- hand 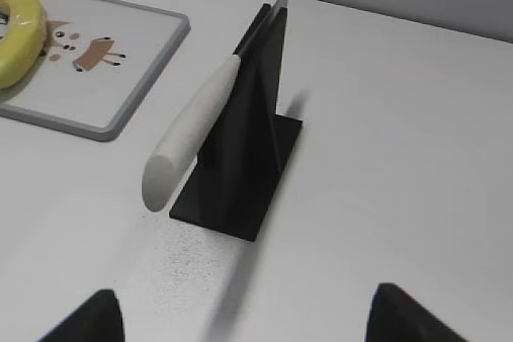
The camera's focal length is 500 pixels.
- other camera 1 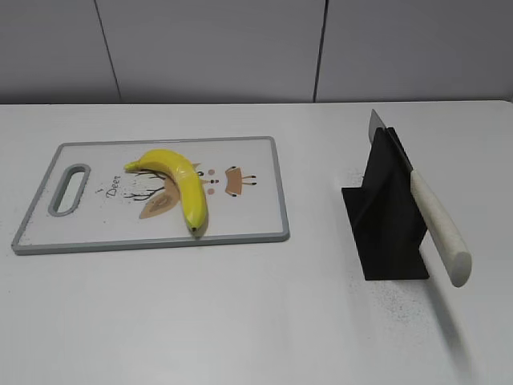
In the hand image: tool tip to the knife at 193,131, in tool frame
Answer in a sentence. The displacement from the fingertips to the knife at 193,131 in the end-effector frame is 1.1 inches left, 0.2 inches up and 6.9 inches forward.
